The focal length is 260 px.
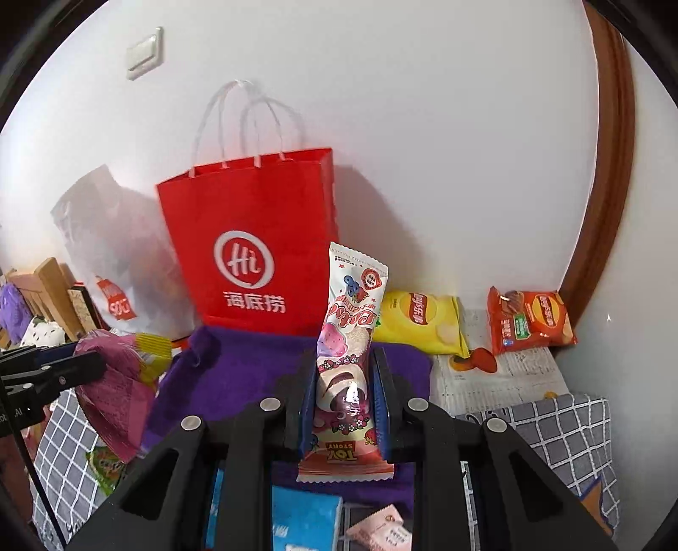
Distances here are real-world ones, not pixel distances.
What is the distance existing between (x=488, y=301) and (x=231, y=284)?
1.381 ft

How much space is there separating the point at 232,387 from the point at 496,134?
518 mm

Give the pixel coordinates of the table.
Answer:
(564, 424)

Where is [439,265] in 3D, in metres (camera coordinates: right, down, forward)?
(0.158, -0.038, 0.413)

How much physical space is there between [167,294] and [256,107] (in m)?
0.316

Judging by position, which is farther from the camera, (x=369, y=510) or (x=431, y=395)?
(x=431, y=395)

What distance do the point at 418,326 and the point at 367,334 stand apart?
27.5 centimetres

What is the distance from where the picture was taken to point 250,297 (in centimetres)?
34.3

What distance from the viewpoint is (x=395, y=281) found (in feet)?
1.431

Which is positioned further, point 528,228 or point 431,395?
point 528,228

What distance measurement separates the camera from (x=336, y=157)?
0.330 meters

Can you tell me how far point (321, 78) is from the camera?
0.260 meters

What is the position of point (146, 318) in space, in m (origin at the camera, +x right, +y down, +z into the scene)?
(-0.327, 0.050, 0.341)

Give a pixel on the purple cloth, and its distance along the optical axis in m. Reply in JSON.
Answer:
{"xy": [254, 373], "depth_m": 0.344}

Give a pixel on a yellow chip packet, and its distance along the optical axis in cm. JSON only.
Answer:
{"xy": [420, 322], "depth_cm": 37.5}

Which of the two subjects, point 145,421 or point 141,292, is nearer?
point 145,421

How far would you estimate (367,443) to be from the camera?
8.9cm

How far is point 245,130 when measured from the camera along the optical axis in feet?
1.006

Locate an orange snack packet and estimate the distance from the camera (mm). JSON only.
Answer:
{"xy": [530, 320], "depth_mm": 360}

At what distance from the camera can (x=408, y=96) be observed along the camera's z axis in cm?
26.7

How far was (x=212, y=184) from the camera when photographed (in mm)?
251
